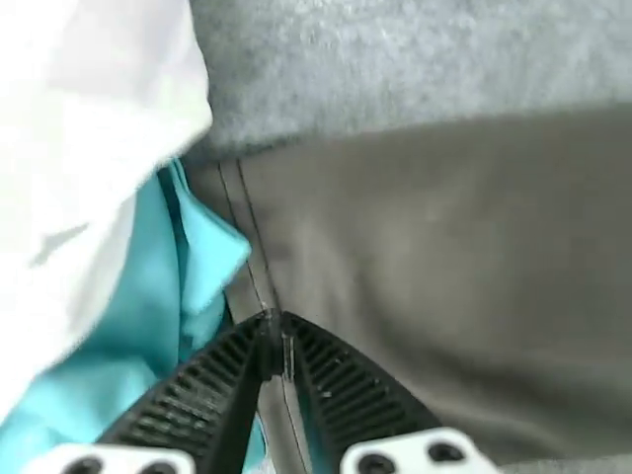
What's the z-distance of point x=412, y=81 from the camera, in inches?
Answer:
6.1in
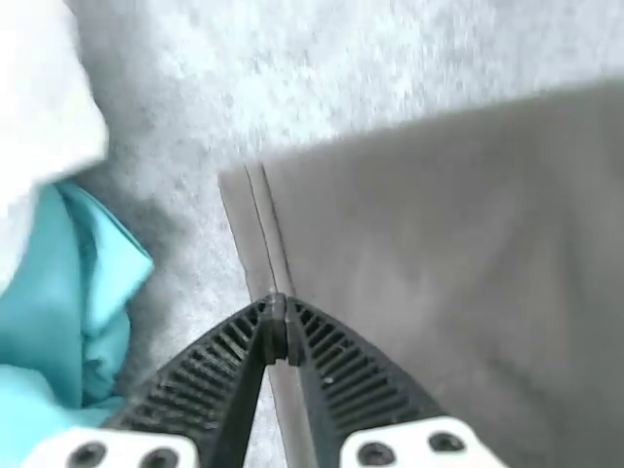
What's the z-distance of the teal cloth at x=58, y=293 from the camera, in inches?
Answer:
6.7in
